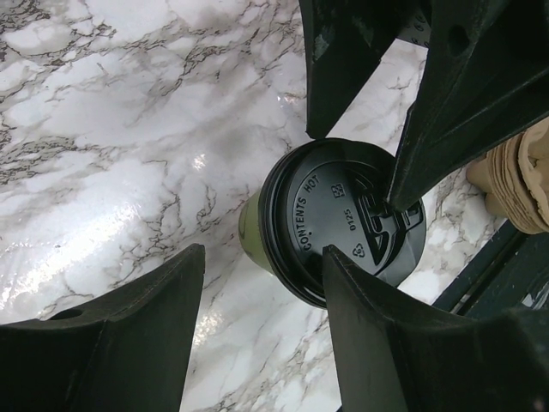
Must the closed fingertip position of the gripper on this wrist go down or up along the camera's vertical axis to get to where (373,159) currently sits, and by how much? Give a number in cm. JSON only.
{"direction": "up", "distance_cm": 4.4}

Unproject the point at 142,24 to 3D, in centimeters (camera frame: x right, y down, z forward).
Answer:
(-10.3, -14.2, 25.5)

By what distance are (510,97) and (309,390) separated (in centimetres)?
25.3

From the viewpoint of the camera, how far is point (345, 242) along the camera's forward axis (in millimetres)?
159

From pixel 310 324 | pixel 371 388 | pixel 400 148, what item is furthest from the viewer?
pixel 310 324

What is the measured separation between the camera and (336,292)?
116 millimetres

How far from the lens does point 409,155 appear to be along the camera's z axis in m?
0.144

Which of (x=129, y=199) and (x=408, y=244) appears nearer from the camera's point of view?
(x=408, y=244)

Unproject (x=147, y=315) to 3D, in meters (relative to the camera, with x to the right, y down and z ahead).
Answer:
(-0.032, 0.026, 0.084)

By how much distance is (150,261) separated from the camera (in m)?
0.244

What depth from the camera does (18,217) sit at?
0.716 feet

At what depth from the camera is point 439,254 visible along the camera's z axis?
0.338m

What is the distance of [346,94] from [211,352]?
0.208 meters

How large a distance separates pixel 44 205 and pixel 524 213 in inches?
15.43

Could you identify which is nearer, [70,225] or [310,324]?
[70,225]

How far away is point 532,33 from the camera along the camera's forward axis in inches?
4.54

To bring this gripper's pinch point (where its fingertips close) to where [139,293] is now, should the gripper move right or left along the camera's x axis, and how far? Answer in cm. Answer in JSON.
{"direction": "left", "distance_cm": 3.1}

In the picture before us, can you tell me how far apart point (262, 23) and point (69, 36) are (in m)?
0.151

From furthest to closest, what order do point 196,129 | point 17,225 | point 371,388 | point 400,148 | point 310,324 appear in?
point 310,324 → point 196,129 → point 17,225 → point 400,148 → point 371,388

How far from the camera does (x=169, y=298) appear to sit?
101 millimetres

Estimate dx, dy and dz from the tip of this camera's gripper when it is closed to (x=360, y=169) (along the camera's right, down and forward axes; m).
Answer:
(0.048, -0.039, 0.017)

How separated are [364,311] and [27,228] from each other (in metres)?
0.233

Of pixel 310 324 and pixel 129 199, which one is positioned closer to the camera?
pixel 129 199

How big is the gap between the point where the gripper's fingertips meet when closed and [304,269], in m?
0.021

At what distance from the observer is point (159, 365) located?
9.2cm

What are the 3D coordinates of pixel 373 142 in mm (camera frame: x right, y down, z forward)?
(93, -64, 321)

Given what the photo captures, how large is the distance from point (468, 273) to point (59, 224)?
37.6 centimetres
